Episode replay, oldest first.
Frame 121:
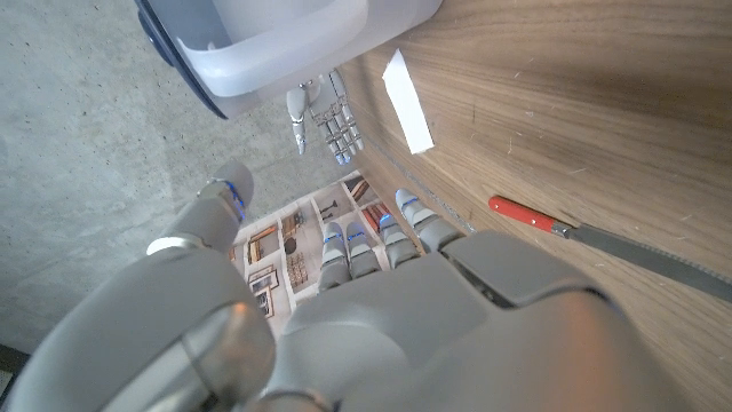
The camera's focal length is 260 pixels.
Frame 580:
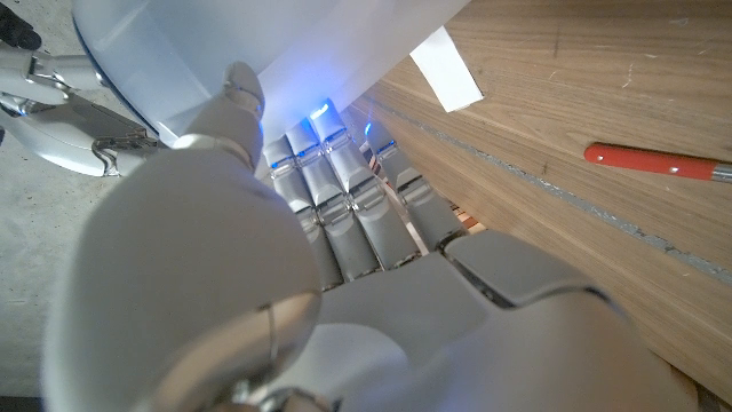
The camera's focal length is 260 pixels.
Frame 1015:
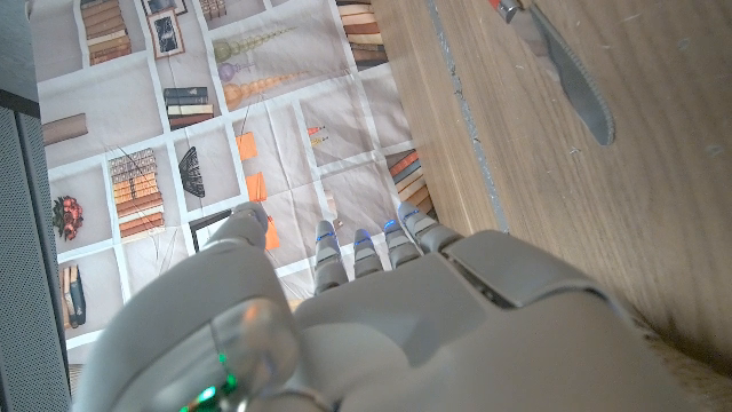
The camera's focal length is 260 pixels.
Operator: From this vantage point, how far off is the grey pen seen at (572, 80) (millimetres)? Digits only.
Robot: 170
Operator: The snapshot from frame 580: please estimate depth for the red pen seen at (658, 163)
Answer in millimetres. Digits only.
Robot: 216
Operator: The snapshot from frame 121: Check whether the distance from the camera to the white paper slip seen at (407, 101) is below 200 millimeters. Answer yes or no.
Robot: no
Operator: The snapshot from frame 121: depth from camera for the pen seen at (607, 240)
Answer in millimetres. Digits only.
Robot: 223
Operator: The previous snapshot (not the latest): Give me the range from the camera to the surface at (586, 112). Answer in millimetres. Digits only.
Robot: 247
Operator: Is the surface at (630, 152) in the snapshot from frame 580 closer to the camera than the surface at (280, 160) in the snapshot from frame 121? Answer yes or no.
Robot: yes
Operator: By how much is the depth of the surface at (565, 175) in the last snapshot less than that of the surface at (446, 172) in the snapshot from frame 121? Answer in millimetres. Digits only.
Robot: 235
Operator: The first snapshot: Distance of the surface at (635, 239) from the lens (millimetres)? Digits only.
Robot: 205
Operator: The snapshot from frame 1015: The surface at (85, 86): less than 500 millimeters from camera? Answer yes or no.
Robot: no
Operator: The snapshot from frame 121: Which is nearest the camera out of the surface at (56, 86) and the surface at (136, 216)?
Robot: surface at (56, 86)
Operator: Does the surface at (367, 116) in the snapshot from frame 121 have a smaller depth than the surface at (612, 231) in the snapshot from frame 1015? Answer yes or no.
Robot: no
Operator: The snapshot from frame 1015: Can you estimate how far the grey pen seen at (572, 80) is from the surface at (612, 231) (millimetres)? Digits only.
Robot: 97
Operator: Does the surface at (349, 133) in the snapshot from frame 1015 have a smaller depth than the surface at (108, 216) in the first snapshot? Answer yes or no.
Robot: yes
